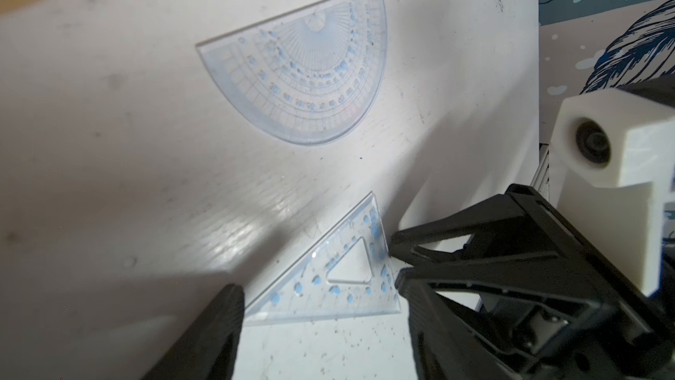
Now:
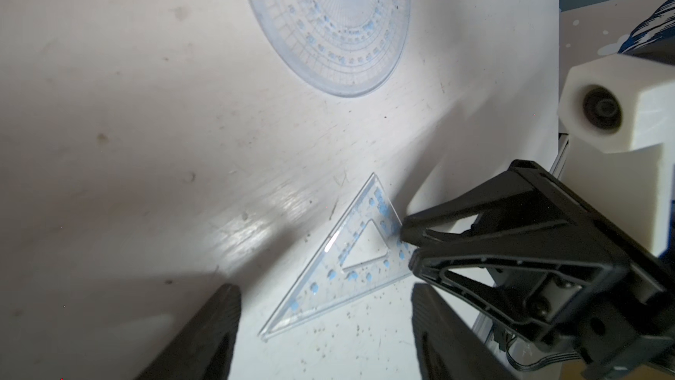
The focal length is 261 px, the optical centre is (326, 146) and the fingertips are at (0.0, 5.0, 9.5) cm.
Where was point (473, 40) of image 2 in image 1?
[453, 66]
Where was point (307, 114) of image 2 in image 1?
[274, 168]
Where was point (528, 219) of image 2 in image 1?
[518, 247]
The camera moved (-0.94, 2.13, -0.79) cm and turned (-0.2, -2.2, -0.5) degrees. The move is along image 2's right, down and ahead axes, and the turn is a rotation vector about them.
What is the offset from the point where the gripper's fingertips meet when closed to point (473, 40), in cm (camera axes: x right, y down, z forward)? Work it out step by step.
Match in image 1: (453, 66)
Lens distortion: small, but non-square pixels can throw off triangulation
Depth ≈ 21.6 cm
Right of the camera ≈ 12.2 cm
Down from the camera ≈ -8.2 cm
Offset = (right, down, depth) - fingertips = (12.2, -8.2, 21.6) - (0.0, 5.0, 9.5) = (12.2, -13.2, 12.1) cm
Is that point where the fingertips would close? no
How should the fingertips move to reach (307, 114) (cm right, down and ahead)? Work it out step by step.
Match in image 1: (274, 168)
Lens distortion: small
Corrected for the turn = (274, 168) rotated by (0.2, 2.2, 0.5) degrees = (284, 167)
Disparity in y = 167 - 114 = 53 px
Pixels from centre = 167 - 146 = 21 px
Depth = (focal length · move down - pixels from centre · move ahead) / disparity = (261 · 2.13 - 21 · (-0.79)) / 53 = (555.93 - (-16.59)) / 53 = 572.52 / 53 = 10.8 cm
Right of the camera = (x - centre x) · depth / focal length = (307 - 326) · 10.8 / 261 = -0.8 cm
Down from the camera = (y - centre y) · depth / focal length = (114 - 146) · 10.8 / 261 = -1.3 cm
Offset = (right, down, depth) - fingertips = (-0.8, -1.3, 10.8) - (0.0, 5.0, 9.5) = (-0.8, -6.3, 1.3) cm
Is that point where the fingertips would close? no
